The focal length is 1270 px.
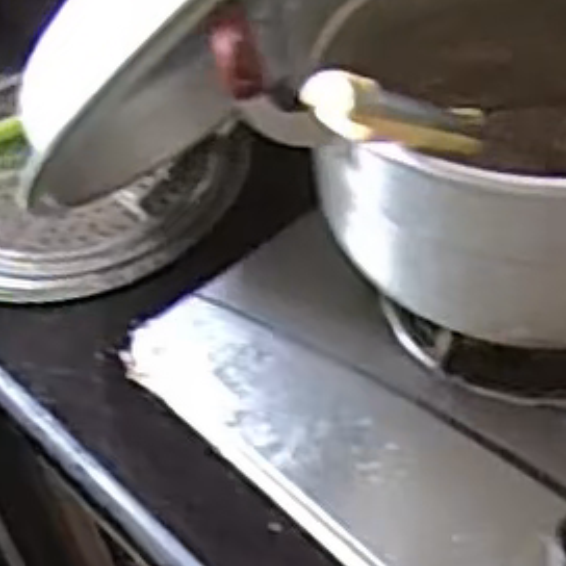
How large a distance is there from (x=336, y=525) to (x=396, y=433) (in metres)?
0.065

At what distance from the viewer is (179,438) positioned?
2.517ft

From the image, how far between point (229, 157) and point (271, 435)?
0.792 ft

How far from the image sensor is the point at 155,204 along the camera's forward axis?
89.0 centimetres

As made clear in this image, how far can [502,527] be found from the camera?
2.256 ft

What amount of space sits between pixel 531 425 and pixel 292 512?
14.7cm

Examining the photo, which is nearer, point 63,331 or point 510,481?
point 510,481

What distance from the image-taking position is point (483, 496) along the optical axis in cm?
69.9

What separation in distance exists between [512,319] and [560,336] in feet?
0.089

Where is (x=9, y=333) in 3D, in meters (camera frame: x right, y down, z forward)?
(-0.182, 0.034, 0.853)

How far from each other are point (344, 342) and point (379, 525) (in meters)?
0.129

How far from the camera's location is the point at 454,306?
64.1 centimetres

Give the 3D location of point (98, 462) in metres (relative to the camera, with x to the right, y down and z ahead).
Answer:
(-0.109, 0.106, 0.760)

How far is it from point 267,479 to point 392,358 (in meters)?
0.108

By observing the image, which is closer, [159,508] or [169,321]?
[159,508]

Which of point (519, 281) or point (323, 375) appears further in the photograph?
point (323, 375)

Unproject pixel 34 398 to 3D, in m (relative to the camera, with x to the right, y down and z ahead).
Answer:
(-0.155, 0.072, 0.802)

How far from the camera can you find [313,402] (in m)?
0.767

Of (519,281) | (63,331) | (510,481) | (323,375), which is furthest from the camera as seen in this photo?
(63,331)

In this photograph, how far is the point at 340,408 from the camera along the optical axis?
0.758m

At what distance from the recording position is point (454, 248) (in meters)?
0.626

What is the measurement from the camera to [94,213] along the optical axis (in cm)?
87.9

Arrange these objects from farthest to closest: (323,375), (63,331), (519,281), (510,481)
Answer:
(63,331)
(323,375)
(510,481)
(519,281)
